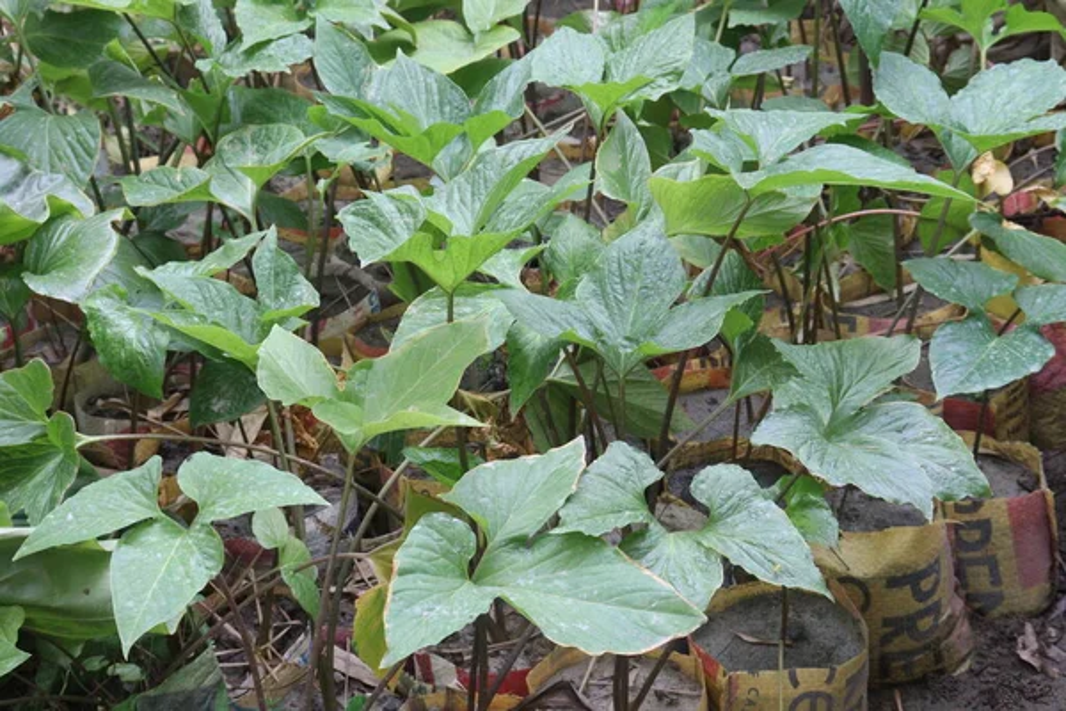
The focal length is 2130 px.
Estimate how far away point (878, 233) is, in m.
2.044
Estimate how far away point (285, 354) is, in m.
1.427
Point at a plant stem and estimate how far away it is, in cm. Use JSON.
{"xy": [246, 447], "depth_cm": 161.2}
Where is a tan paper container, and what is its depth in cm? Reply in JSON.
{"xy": [1006, 541], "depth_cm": 184.7}
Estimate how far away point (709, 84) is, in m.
1.932
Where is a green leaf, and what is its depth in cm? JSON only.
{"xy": [542, 592], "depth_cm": 133.2}
